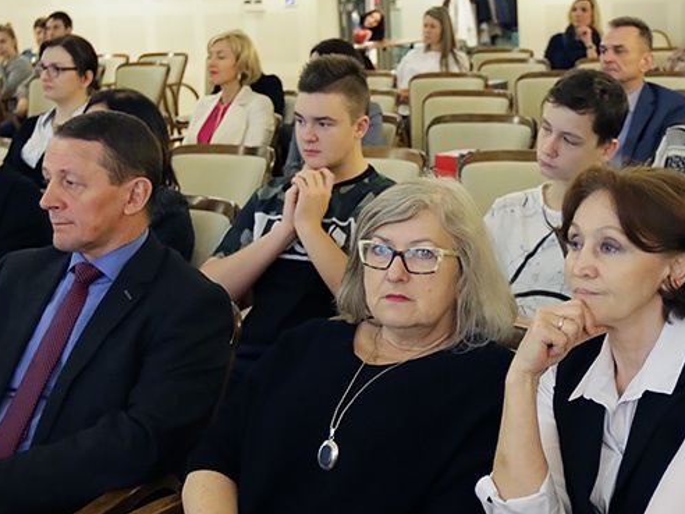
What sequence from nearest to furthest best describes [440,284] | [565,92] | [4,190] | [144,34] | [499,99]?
[440,284] < [565,92] < [4,190] < [499,99] < [144,34]

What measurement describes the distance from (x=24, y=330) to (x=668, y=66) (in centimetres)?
706

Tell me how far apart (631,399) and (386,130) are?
4430 millimetres

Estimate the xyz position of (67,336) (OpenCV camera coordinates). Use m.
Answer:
(-0.57, 0.16, 2.56)

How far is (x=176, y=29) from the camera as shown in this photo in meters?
14.6

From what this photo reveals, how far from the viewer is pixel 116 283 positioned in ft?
8.31

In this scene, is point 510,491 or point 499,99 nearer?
point 510,491

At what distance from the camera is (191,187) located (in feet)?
15.1

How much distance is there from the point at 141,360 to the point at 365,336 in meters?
0.51

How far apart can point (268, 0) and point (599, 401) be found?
1263cm

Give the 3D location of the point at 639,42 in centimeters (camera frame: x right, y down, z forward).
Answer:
(128, -92, 516)

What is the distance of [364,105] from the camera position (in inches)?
135

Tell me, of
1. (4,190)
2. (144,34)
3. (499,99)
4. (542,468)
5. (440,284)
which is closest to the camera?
(542,468)

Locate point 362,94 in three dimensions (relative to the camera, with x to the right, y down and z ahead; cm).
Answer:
(6, -46, 342)

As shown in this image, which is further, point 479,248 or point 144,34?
point 144,34

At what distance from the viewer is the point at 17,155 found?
211 inches

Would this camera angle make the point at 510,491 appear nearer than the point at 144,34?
Yes

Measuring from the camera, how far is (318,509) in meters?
2.09

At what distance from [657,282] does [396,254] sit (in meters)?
0.54

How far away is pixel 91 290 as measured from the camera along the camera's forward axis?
2.60 metres

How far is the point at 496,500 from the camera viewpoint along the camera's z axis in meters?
1.86

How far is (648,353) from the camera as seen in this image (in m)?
1.85

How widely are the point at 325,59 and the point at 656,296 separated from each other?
1.82 meters
